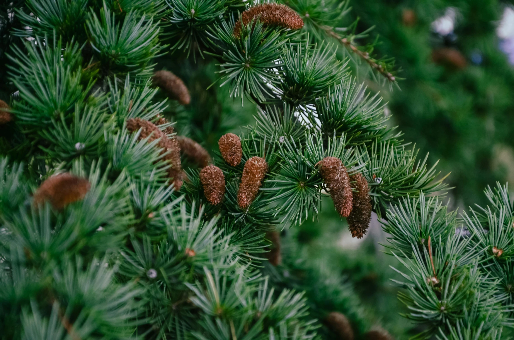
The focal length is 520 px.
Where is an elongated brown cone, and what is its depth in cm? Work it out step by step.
Location: (173, 155)
Endpoints: (163, 117), (180, 189)
Apparent size = sqrt((180 - 163)^2 + (189 - 117)^2) = 74 px
Physical size ≈ 4.7 cm
Depth = focal length * physical size / apparent size = 520 * 4.7 / 74 = 33.0 cm
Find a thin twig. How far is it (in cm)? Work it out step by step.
Location: (361, 55)
Endpoints: (325, 28), (395, 80)
Apparent size = sqrt((395 - 325)^2 + (80 - 28)^2) = 87 px
Physical size ≈ 7.4 cm
Depth = focal length * physical size / apparent size = 520 * 7.4 / 87 = 44.2 cm
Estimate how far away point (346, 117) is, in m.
0.37
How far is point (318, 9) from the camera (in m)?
0.44
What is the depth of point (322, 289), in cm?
55.7
